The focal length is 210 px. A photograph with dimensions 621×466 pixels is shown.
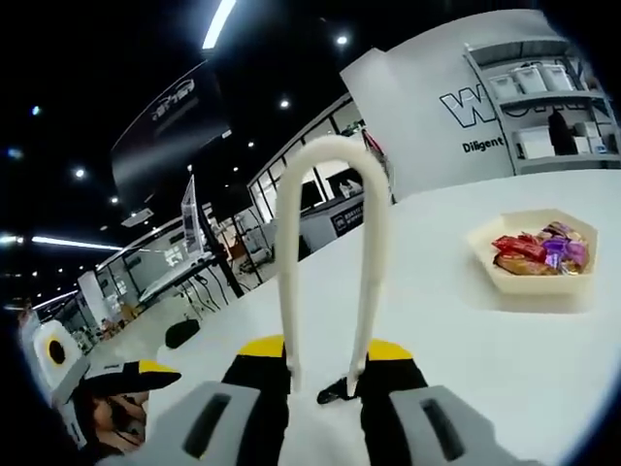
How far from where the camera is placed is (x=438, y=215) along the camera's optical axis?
1.609ft

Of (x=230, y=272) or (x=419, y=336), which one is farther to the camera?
(x=230, y=272)

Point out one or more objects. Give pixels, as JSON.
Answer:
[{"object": "cream hexagonal container", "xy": [534, 250]}]

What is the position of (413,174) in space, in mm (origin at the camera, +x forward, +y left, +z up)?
(2211, -1117, 869)

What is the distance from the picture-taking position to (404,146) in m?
2.130

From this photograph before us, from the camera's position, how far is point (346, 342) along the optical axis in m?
0.203

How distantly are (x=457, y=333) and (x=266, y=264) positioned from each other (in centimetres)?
421.0

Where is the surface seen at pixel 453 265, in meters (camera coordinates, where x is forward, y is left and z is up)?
(0.248, -0.188, -0.029)

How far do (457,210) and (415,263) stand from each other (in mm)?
293

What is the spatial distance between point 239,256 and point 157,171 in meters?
4.446

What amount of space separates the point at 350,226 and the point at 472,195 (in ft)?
5.520

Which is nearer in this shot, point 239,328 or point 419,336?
point 419,336

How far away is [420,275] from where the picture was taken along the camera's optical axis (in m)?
0.268

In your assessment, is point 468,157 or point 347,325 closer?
point 347,325

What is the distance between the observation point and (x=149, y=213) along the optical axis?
3.723 metres

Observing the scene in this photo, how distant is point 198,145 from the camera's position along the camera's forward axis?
1.563 feet

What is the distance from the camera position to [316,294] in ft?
1.133

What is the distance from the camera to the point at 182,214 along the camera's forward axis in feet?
2.290
